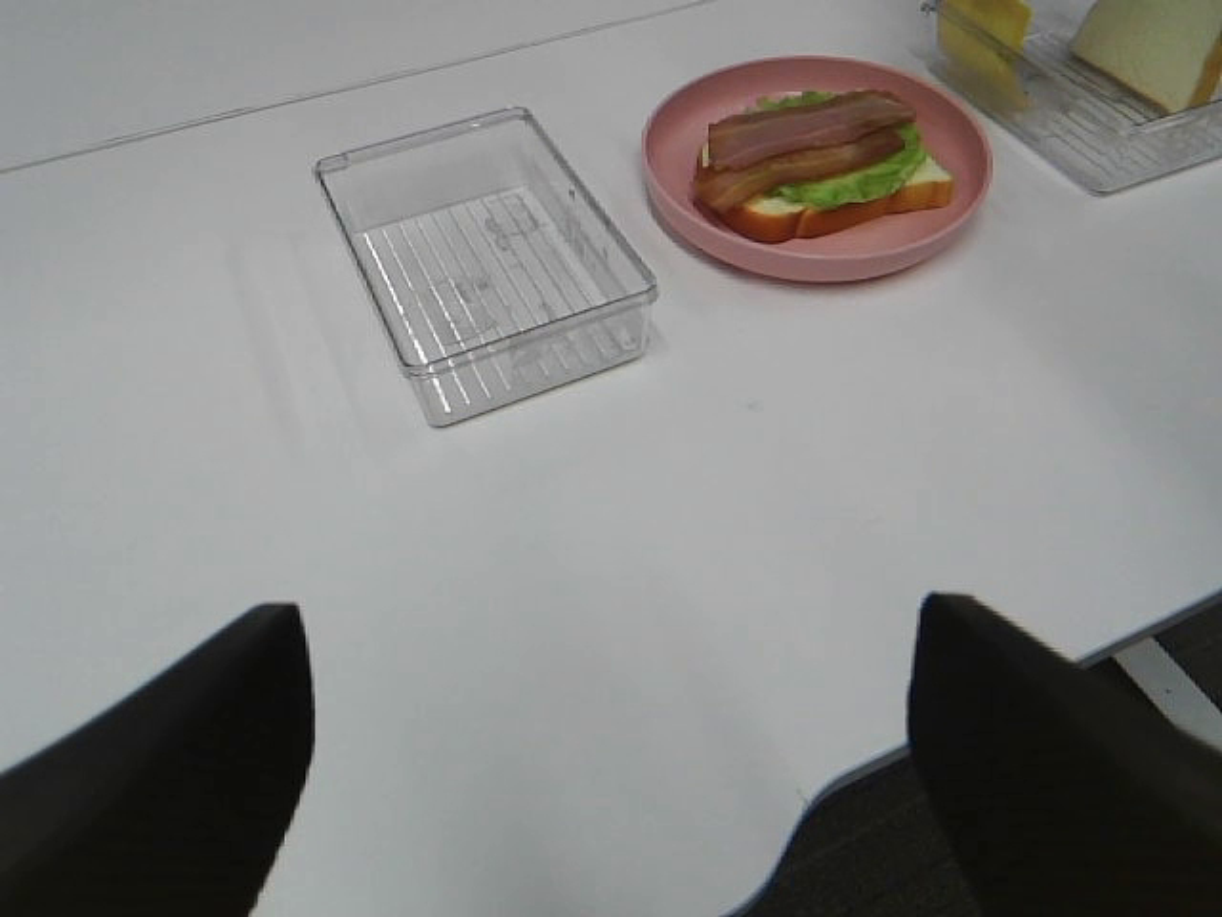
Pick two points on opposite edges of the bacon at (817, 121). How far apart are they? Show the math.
Physical span ≈ 12.2 cm
Opposite edges: (708, 148), (901, 102)
Apparent span = √((901 − 708)² + (148 − 102)²) = 198 px
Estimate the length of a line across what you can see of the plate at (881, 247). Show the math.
Physical span ≈ 20.4 cm
Opposite edges: (644, 169), (990, 169)
Apparent span = 990 − 644 = 346 px
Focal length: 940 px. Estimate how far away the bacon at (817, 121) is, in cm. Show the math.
Depth = focal length × physical span ÷ apparent span = 940 × 12.2 ÷ 198 = 57.9 cm
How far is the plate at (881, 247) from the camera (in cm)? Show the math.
Depth = focal length × physical span ÷ apparent span = 940 × 20.4 ÷ 346 = 55.4 cm
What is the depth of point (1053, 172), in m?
0.60
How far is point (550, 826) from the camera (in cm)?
34.7
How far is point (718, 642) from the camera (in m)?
0.39
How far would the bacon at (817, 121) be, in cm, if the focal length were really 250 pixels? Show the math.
Depth = focal length × physical span ÷ apparent span = 250 × 12.2 ÷ 198 = 15.4 cm
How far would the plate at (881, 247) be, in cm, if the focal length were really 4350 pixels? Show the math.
Depth = focal length × physical span ÷ apparent span = 4350 × 20.4 ÷ 346 = 256.5 cm
